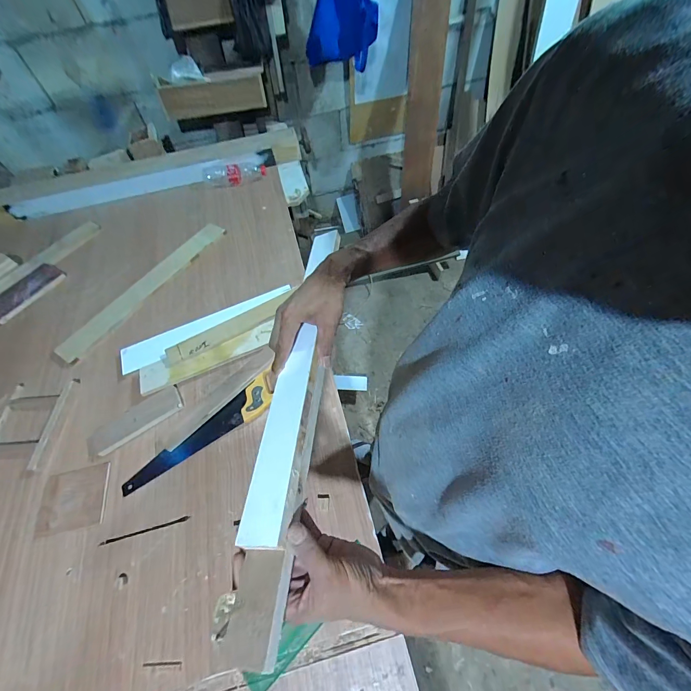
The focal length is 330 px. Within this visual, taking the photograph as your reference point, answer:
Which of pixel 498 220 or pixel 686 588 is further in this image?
pixel 498 220

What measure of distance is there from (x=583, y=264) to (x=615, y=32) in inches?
5.32

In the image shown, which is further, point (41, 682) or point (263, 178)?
point (263, 178)

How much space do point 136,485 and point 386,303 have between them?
1.419m

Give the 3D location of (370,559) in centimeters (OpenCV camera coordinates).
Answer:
(2.7, 22.6, 34.4)

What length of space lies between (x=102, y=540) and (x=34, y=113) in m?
1.495

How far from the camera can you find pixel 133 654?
1.734 ft

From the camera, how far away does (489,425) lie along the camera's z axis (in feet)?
0.834

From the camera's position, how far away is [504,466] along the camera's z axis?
0.764ft

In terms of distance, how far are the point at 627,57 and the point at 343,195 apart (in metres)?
1.930

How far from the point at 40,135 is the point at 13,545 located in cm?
143.8

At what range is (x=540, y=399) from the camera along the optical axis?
0.207 meters

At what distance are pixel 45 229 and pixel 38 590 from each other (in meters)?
1.162

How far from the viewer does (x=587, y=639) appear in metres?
0.279

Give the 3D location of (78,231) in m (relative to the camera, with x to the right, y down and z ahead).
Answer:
(-0.873, -0.372, 1.068)

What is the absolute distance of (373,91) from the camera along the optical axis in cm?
154.2

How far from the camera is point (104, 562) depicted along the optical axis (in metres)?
0.597

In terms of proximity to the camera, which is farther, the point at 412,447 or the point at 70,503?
the point at 70,503

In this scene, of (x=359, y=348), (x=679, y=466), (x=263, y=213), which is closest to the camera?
(x=679, y=466)

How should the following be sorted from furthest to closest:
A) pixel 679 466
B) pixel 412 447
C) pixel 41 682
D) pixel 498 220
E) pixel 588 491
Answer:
1. pixel 41 682
2. pixel 412 447
3. pixel 498 220
4. pixel 588 491
5. pixel 679 466

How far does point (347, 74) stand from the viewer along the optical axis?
140.1cm

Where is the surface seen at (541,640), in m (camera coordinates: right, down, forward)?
(0.178, 0.268, 0.296)

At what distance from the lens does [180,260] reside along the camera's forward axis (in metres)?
0.978
